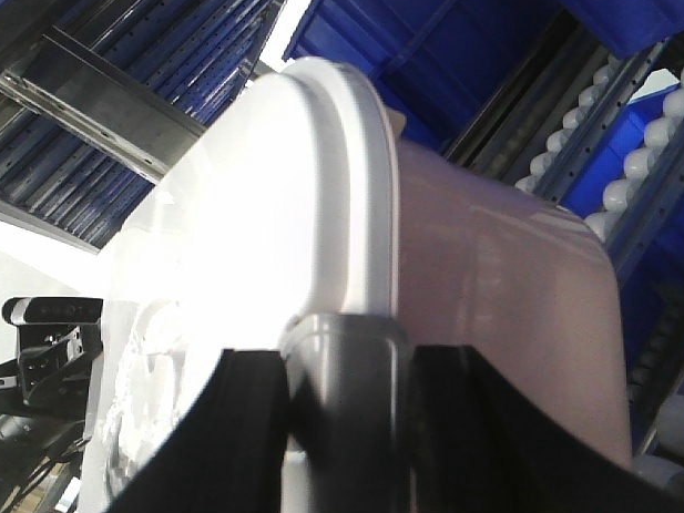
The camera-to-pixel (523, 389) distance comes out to 158mm.
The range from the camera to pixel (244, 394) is 91mm.
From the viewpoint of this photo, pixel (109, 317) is 250mm away.
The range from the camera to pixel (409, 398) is 102mm.
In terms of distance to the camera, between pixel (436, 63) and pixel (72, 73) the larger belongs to pixel (436, 63).
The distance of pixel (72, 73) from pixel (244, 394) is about 578mm.
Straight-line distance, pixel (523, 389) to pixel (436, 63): 674mm.
